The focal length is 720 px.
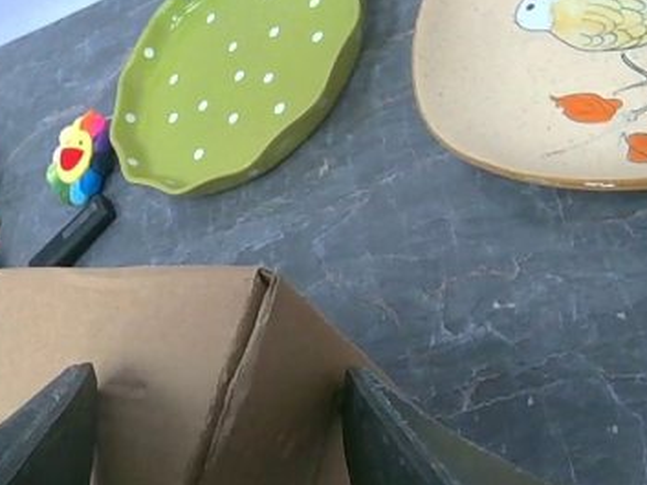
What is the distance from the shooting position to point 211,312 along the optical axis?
132 mm

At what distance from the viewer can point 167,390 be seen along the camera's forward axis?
0.128m

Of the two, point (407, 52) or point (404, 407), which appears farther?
point (407, 52)

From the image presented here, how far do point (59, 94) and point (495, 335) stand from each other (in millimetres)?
447

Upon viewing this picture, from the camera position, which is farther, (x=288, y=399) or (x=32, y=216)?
(x=32, y=216)

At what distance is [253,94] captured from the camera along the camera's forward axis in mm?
432

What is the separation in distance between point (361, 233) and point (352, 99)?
8.4 cm

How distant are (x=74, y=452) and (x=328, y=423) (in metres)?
0.052

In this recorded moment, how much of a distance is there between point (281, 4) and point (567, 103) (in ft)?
0.687

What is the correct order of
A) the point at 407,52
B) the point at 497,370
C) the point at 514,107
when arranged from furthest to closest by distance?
the point at 407,52, the point at 514,107, the point at 497,370

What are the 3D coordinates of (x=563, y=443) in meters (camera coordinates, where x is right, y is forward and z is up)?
(0.086, 0.265, -0.073)

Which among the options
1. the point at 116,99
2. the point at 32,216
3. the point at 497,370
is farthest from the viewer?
the point at 32,216

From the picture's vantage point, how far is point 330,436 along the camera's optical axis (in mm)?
145

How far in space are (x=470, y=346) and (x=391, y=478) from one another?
198mm

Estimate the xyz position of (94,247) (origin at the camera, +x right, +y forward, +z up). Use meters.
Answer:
(-0.155, 0.472, -0.004)

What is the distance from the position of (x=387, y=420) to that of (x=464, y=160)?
212mm

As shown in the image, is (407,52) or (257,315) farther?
(407,52)

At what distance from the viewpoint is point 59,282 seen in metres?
0.166

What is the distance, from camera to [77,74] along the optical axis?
58.7 centimetres

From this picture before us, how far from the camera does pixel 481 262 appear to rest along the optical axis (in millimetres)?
314

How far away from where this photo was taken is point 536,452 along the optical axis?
0.269 metres

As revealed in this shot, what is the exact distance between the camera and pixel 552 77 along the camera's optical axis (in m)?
0.322

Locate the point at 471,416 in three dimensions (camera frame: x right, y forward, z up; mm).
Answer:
(58, 287, -69)
